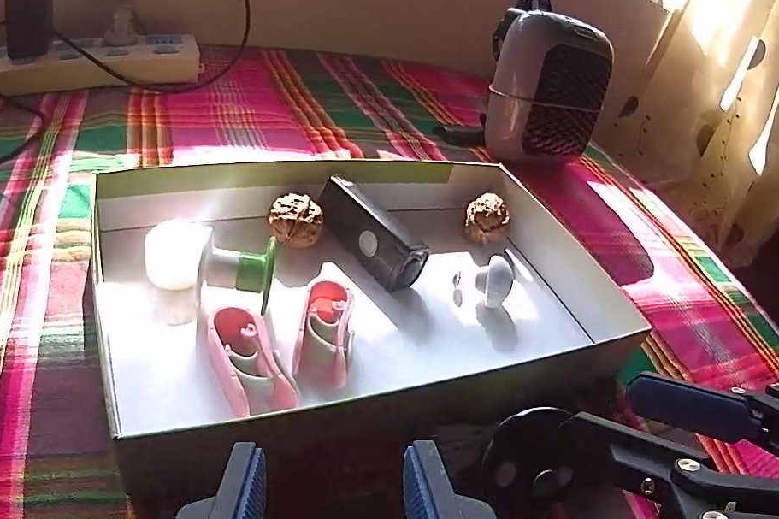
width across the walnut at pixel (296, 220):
2.6cm
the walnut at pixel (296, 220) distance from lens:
24.6cm
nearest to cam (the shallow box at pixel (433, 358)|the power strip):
the shallow box
